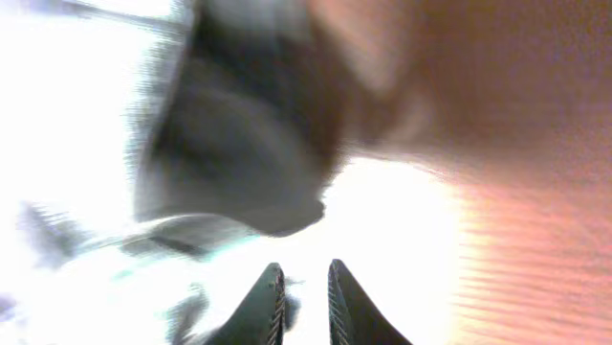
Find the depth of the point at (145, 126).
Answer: 14.9 cm
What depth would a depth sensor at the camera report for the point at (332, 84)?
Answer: 12.2 cm
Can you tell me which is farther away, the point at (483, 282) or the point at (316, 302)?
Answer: The point at (316, 302)
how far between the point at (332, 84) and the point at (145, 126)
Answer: 9.2 cm
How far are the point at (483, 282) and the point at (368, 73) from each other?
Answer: 10.0 cm
